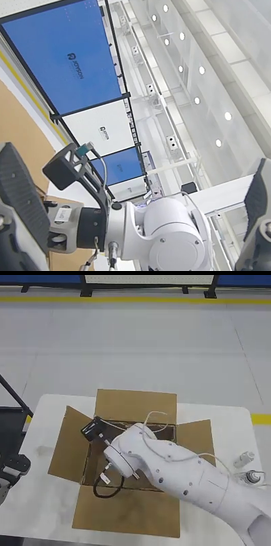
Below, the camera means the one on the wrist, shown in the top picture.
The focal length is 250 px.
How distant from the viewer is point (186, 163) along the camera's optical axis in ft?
20.475

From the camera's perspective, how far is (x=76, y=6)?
2.331 m

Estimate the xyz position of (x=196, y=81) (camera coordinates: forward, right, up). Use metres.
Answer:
(6.893, 1.699, 1.518)

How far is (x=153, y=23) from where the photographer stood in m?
7.773

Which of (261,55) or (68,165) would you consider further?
(261,55)

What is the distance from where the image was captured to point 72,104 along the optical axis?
326.5cm

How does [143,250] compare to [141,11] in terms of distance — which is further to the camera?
[141,11]

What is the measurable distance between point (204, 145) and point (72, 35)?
192.24 inches

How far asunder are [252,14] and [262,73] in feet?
4.021

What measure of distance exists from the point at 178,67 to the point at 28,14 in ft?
18.396

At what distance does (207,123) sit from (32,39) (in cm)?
518.9

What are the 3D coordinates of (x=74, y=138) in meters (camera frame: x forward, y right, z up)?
(3.720, -0.923, -0.043)

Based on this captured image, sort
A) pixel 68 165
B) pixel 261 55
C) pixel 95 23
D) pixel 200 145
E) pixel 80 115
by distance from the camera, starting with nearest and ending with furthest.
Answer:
pixel 68 165 → pixel 95 23 → pixel 80 115 → pixel 261 55 → pixel 200 145

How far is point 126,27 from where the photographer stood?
7464mm

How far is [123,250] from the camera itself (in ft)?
1.008

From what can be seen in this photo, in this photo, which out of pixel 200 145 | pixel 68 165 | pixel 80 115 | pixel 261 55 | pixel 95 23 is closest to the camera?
pixel 68 165

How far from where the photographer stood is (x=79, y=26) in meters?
2.498

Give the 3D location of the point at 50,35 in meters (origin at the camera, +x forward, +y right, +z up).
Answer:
(2.487, -0.850, 1.006)

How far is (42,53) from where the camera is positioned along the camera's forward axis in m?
2.602

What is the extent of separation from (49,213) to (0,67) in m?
2.392

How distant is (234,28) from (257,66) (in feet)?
3.544

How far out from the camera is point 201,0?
251.16 inches
